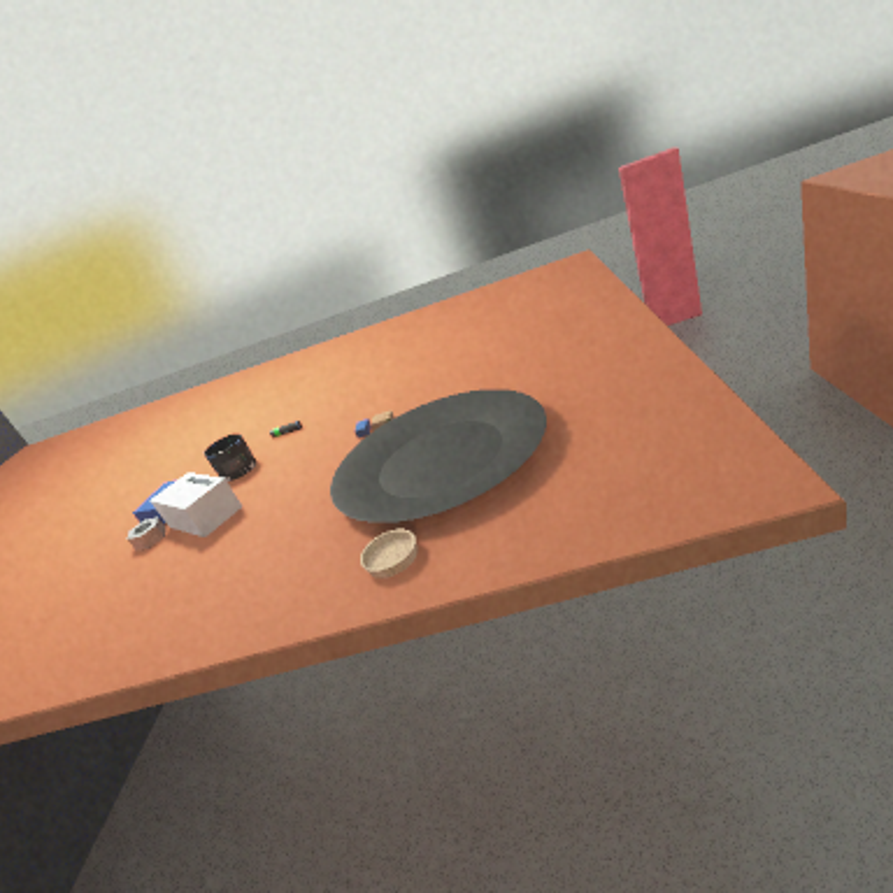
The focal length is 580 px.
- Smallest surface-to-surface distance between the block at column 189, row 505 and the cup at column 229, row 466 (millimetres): 38 millimetres
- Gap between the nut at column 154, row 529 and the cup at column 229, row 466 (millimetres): 102 millimetres
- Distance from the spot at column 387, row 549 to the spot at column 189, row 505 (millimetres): 293 millimetres
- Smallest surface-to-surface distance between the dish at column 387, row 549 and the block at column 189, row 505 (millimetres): 271 millimetres
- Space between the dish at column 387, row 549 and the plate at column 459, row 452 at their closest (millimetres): 7 millimetres
